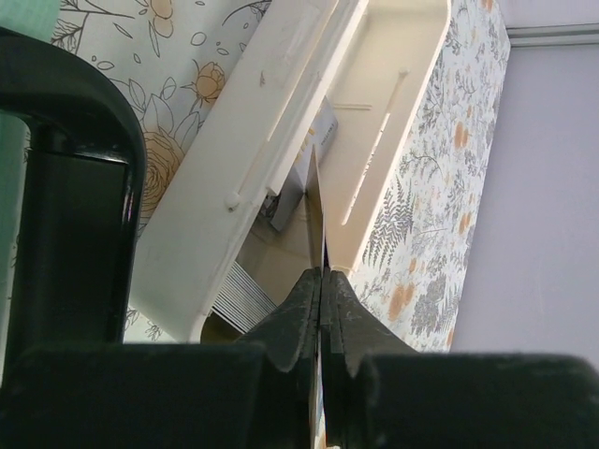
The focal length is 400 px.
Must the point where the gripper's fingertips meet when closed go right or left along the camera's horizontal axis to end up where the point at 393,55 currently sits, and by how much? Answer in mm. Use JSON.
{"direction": "right", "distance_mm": 57}

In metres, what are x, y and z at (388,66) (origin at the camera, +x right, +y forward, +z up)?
(0.062, 0.276, 0.109)

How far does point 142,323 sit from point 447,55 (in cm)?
44.7

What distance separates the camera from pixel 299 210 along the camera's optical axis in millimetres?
252

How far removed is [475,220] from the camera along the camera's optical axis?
2.613ft

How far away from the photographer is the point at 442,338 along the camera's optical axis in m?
0.71

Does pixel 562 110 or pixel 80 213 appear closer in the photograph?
pixel 80 213

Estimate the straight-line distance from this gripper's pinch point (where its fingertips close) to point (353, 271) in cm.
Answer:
7.8

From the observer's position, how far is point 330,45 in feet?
0.57

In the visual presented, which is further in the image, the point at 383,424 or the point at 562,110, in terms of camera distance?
the point at 562,110

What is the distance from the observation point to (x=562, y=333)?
696mm

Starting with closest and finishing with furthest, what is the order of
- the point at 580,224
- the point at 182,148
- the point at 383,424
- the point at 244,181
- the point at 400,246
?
the point at 383,424
the point at 244,181
the point at 182,148
the point at 400,246
the point at 580,224

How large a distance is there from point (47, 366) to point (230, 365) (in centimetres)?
1.5

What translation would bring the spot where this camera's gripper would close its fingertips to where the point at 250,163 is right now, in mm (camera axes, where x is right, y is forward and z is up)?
(-29, 16, 45)

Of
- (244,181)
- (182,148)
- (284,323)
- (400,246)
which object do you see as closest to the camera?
(284,323)

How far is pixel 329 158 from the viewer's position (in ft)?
0.87

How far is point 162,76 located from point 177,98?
0.038 feet

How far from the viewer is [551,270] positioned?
712 millimetres

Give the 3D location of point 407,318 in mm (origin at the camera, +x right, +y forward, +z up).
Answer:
(144, 526, -125)

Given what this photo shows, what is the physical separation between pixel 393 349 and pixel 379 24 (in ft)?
0.93

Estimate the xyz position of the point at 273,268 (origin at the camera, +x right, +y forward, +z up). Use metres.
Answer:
(-0.015, 0.247, -0.027)

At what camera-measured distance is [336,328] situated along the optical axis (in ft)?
0.28

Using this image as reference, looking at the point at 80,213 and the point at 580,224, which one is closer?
the point at 80,213

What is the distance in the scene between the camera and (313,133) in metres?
0.25

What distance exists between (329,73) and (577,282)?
2.399 feet

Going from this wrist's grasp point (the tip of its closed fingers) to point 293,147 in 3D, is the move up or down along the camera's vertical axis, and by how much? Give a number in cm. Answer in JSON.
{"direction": "up", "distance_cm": 5.1}

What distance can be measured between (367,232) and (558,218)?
65.5 cm
